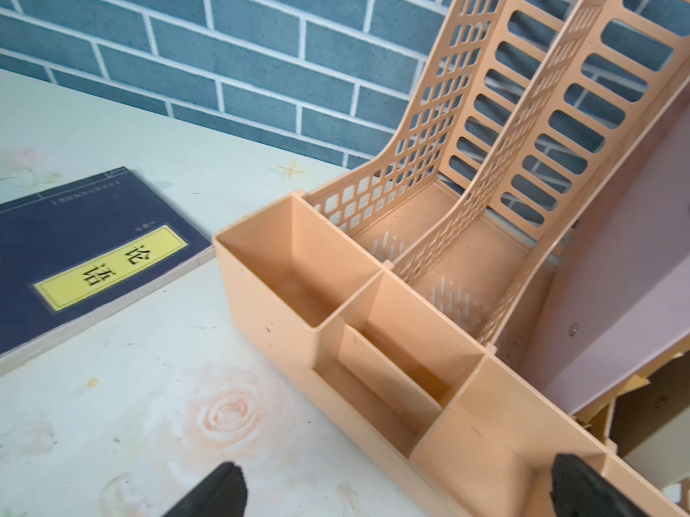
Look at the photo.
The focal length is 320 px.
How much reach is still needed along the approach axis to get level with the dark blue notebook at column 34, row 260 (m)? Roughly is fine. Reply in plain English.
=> The dark blue notebook at column 34, row 260 is 0.15 metres ahead.
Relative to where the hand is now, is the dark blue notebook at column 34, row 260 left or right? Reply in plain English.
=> Left!
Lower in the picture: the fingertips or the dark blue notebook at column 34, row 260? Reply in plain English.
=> The fingertips are lower in the picture.
